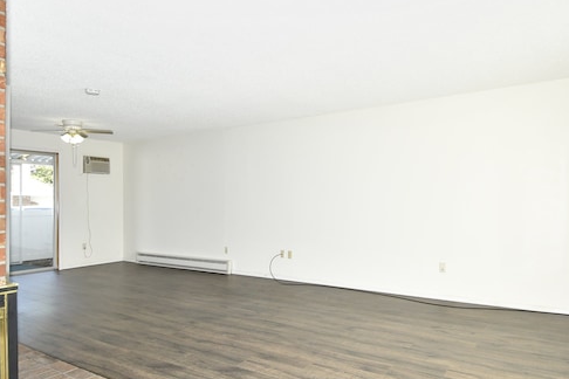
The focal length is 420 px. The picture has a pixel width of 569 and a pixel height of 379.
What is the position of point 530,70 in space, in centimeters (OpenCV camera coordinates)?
(233, -112, 394)

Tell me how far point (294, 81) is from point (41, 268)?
582 cm

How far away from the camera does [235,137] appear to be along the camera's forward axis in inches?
270

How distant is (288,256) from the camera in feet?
20.4

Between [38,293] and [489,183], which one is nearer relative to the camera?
[489,183]

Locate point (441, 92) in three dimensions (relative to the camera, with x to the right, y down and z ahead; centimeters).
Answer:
(178, -109, 473)

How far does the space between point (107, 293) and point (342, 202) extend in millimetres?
3326

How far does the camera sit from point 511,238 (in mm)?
4468

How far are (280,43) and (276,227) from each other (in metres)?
3.52

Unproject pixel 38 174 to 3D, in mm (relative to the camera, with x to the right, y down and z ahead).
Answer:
(-4235, -244, 7362)

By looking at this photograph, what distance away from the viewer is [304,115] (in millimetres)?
5908

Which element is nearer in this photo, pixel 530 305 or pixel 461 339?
pixel 461 339

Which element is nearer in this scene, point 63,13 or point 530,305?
point 63,13

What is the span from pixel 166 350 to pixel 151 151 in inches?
212

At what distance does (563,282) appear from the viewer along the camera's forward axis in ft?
13.7

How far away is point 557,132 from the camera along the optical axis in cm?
426

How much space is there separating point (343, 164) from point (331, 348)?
9.50 ft

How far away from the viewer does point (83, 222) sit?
7.81 meters

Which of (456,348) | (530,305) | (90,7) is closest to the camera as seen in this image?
(90,7)

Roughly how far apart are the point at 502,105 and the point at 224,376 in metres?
3.96

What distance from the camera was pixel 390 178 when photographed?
208 inches

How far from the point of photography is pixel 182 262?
733cm

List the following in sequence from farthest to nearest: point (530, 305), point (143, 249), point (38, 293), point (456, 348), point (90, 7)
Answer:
point (143, 249) → point (38, 293) → point (530, 305) → point (456, 348) → point (90, 7)
